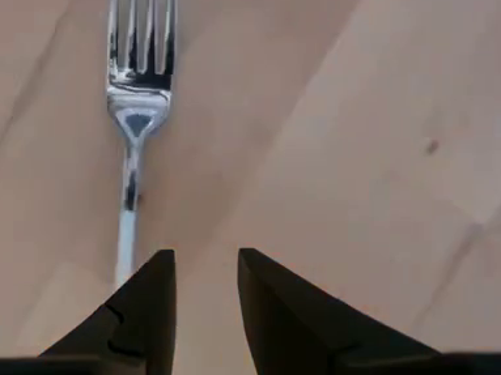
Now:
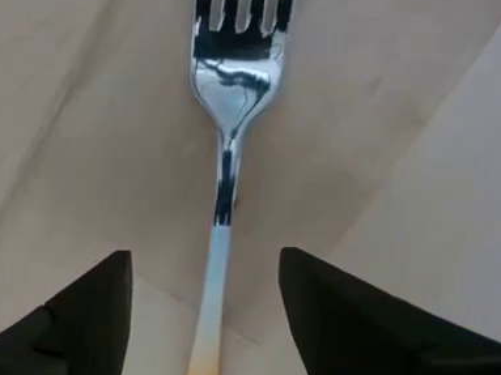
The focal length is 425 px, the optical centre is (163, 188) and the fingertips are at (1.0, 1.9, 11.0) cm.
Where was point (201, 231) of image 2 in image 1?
[110, 219]
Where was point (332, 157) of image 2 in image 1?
[212, 163]
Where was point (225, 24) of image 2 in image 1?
[130, 64]
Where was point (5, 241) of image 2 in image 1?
out of view
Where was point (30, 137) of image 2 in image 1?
out of view
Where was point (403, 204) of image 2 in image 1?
[265, 198]
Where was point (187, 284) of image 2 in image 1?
[104, 263]
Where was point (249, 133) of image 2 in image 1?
[149, 141]
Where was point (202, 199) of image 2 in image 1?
[112, 193]
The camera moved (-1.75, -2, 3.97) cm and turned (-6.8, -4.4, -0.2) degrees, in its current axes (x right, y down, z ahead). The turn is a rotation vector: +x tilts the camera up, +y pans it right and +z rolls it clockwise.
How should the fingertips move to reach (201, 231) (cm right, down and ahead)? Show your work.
In image 1: (110, 219)
Lens distortion: small
Corrected for the turn = (110, 219) rotated by (6.8, 4.4, 0.2) degrees = (143, 168)
Parallax in y = 168 − 231 = -63 px
Pixels from centre = 168 − 188 = -20 px
Depth = (focal length × move down − pixels from centre × move ahead) / parallax = (425 × (-2) − (-20) × 3.97) / (-63) = (-850 − (-79.4)) / (-63) = -770.6 / (-63) = 12.2 cm
Right of the camera = (x − centre x) × depth / focal length = (201 − 163) × 12.2 / 425 = 1.1 cm
Down from the camera = (y − centre y) × depth / focal length = (231 − 188) × 12.2 / 425 = 1.2 cm
Offset = (right, down, depth) − fingertips = (1.1, 1.2, 12.2) − (1.0, 1.9, 11.0) = (0.1, -0.7, 1.2) cm
Between the fingers? maybe
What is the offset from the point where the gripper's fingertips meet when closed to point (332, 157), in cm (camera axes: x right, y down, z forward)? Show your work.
In image 1: (212, 163)
Lens distortion: small
Corrected for the turn = (212, 163) rotated by (6.8, 4.4, 0.2) degrees = (247, 111)
Parallax in x = 247 − 332 = -85 px
Pixels from centre = 247 − 163 = 84 px
Depth = (focal length × move right − pixels from centre × move ahead) / parallax = (425 × (-1.75) − 84 × 3.97) / (-85) = (-743.75 − 333.48) / (-85) = -1077.23 / (-85) = 12.7 cm
Right of the camera = (x − centre x) × depth / focal length = (332 − 163) × 12.7 / 425 = 5.1 cm
Down from the camera = (y − centre y) × depth / focal length = (157 − 188) × 12.7 / 425 = -0.9 cm
Offset = (right, down, depth) − fingertips = (5.1, -0.9, 12.7) − (1.0, 1.9, 11.0) = (4.1, -2.8, 1.7) cm
Between the fingers? no
